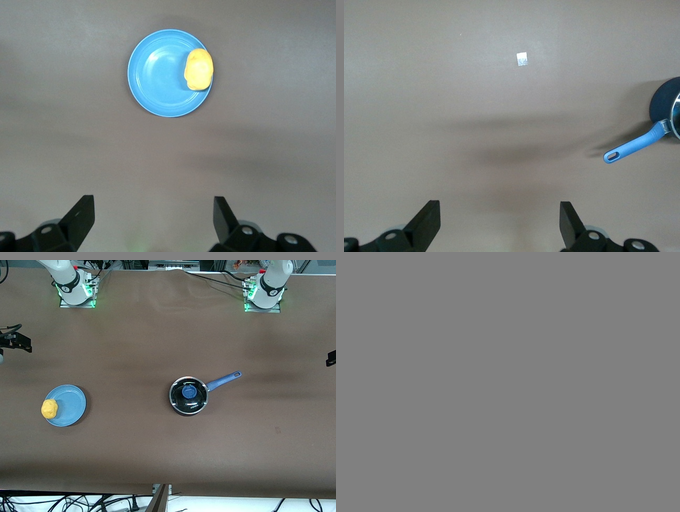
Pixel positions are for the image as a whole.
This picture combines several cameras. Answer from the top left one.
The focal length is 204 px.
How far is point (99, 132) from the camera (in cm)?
53.7
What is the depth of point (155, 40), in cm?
46.7
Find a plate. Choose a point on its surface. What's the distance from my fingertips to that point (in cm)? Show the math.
Where the fingertips would meet: pixel (155, 200), depth ≈ 16.4 cm
Plate: pixel (158, 76), depth ≈ 49.4 cm
Ahead = object depth − fingertip depth = 49.4 − 16.4 = 33.0 cm
Right of the fingertips ≈ -1.6 cm
Down from the fingertips ≈ -18.2 cm
Total distance = √(ahead² + right² + down²) = √(33.0² + (-1.6)² + (-18.2)²) = 37.7 cm
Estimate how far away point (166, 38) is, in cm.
46.5
